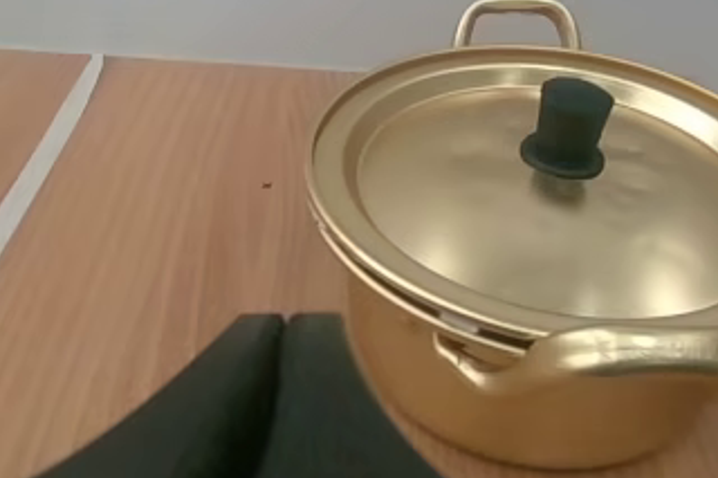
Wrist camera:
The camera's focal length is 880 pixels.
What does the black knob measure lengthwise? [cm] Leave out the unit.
3

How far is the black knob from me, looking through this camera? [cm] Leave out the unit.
28

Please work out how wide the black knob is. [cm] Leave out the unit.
2

